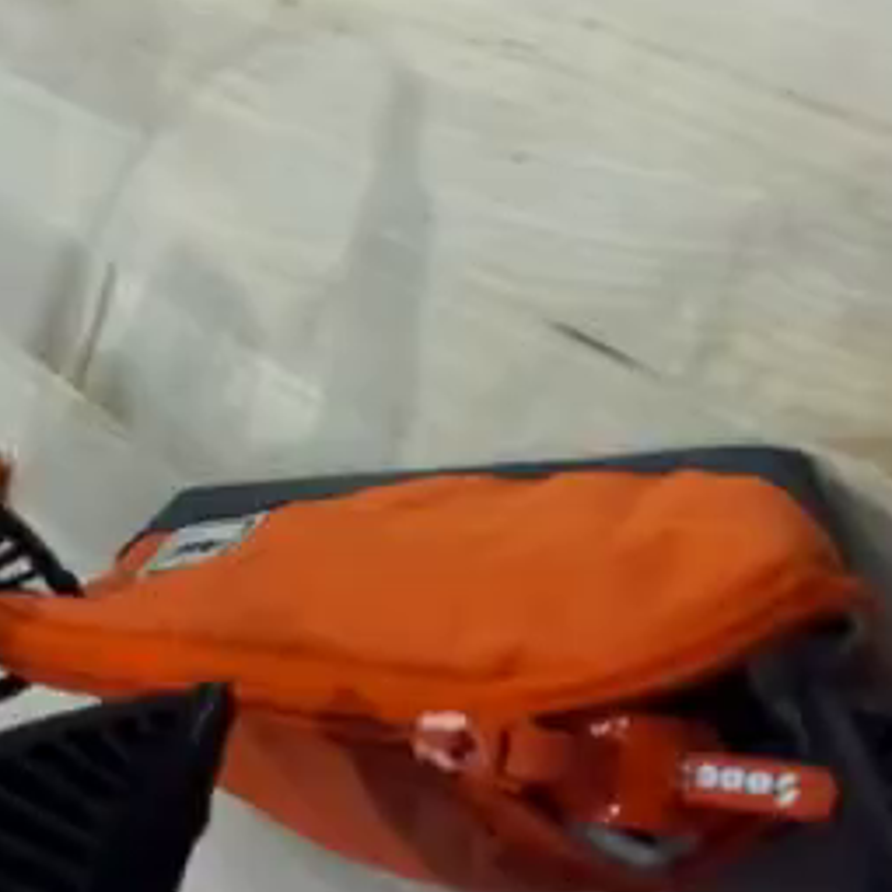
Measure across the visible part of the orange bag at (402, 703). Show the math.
Actual size ≈ 8.3 cm
Edges: (399, 871), (408, 479)
Apparent size = √((408 − 399)² + (871 − 479)²) = 392 px
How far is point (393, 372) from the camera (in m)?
0.350
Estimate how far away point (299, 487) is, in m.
0.342
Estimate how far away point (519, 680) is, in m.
0.208
